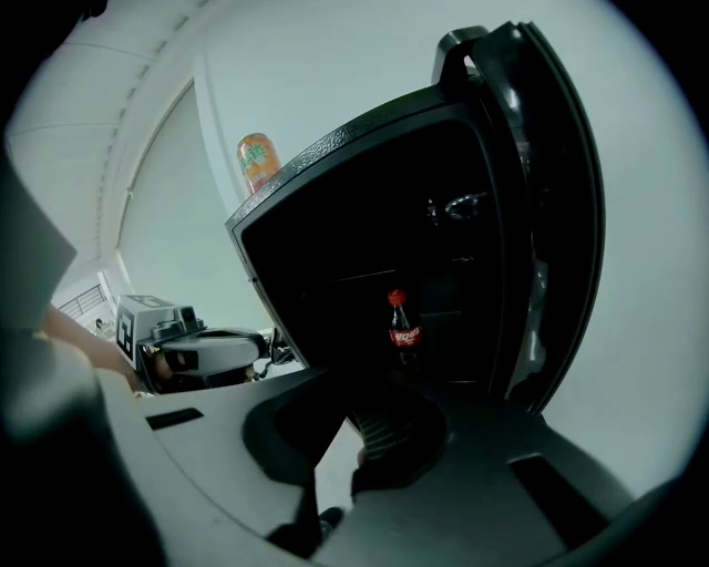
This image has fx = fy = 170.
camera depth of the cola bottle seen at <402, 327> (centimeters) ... 28.2
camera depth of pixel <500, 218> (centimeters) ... 10.2
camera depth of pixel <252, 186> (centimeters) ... 21.8
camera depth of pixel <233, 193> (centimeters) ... 58.4
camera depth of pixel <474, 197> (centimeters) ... 12.5
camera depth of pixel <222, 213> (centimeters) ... 63.6
